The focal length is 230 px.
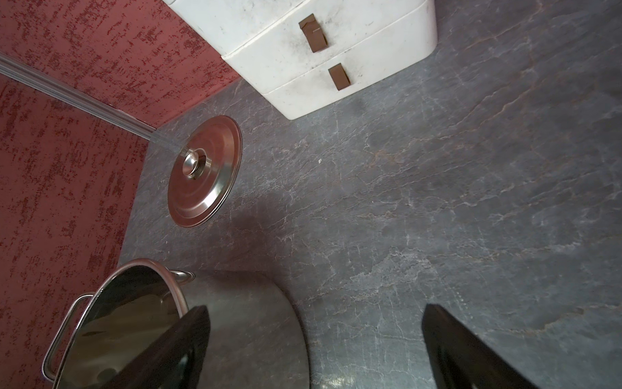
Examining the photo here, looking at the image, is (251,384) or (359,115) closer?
(251,384)

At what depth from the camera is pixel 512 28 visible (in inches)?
10.79

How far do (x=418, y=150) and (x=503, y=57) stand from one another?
5.50 inches

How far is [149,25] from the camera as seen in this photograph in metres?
0.489

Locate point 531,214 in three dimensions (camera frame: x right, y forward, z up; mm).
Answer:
(216, 223, -18)

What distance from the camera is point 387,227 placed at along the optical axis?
0.291 m

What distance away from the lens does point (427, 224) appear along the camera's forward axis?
0.881 feet

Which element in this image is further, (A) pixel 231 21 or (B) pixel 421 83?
(B) pixel 421 83

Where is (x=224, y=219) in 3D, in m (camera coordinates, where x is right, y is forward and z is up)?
(-0.172, 0.461, -0.046)

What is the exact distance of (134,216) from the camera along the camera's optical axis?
67.9 cm

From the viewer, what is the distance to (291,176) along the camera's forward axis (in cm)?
40.0

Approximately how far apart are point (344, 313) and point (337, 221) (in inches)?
4.34

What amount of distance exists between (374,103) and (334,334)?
0.307 metres

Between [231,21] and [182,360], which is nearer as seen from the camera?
[182,360]

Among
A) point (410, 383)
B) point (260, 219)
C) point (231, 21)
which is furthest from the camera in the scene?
point (260, 219)

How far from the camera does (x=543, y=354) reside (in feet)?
0.644

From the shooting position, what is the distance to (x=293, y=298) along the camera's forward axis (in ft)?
1.098

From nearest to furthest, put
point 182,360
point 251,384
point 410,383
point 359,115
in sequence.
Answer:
point 182,360 < point 251,384 < point 410,383 < point 359,115

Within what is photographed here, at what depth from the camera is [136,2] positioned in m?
0.448

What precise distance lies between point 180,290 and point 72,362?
0.213m

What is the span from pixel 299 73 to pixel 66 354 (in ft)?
1.455

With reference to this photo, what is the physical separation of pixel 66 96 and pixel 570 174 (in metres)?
1.047

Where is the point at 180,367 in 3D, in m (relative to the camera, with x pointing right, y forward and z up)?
(-0.046, 0.083, -0.057)
